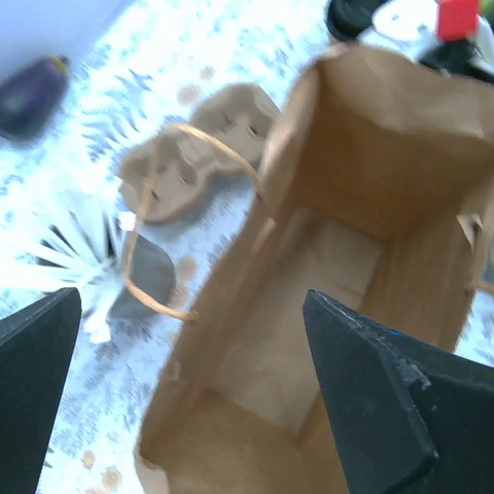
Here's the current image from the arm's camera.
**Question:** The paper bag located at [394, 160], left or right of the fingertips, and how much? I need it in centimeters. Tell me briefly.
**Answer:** Estimate: 14.1 cm to the right.

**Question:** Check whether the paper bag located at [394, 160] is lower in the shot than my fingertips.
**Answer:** No.

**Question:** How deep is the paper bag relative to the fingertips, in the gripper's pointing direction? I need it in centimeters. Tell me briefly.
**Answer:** 14.9 cm forward.

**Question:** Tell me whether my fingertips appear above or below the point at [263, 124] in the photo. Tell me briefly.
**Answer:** The fingertips appear below the point at [263, 124] in the photo.

